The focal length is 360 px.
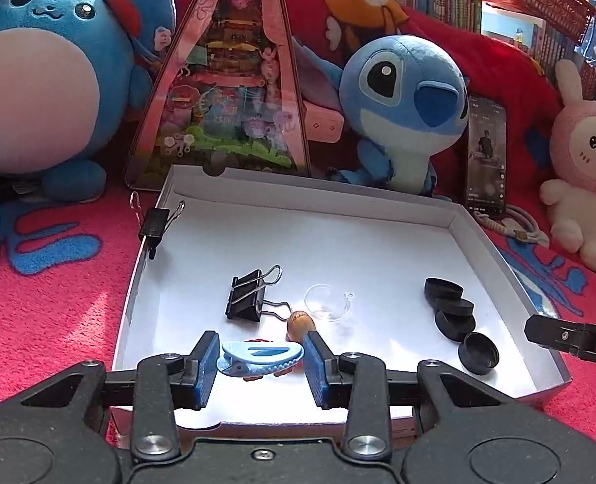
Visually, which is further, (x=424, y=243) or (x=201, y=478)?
(x=424, y=243)

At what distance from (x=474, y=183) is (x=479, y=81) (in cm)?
14.2

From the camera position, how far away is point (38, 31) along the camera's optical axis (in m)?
0.19

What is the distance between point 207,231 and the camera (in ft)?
0.93

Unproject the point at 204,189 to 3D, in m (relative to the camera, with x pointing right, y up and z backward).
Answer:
(-0.083, 0.048, -0.316)

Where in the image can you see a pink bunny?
(586, 159)

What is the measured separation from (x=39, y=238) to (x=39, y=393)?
219 millimetres

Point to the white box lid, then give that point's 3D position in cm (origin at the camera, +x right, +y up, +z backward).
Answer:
(362, 237), at (6.0, 0.5, -33.2)

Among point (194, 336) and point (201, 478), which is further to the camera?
point (194, 336)

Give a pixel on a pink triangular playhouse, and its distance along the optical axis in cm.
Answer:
[227,91], 29.7 cm

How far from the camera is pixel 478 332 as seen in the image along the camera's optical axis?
0.25 metres

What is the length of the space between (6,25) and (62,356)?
0.812 ft

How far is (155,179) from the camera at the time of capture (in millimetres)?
319

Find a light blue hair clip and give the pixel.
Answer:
(260, 358)

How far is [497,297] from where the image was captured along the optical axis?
0.985ft

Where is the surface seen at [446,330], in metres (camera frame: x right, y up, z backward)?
(0.115, -0.066, -0.256)

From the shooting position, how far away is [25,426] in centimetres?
5.0

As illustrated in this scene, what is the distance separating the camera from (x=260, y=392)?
0.19 metres

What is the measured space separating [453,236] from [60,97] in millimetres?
398

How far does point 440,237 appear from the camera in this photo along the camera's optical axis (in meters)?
0.37

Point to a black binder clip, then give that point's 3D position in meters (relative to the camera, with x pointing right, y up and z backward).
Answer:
(247, 296), at (-0.031, -0.034, -0.225)

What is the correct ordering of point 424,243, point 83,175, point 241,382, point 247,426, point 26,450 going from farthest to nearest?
1. point 424,243
2. point 83,175
3. point 241,382
4. point 247,426
5. point 26,450

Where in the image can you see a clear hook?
[325, 303]
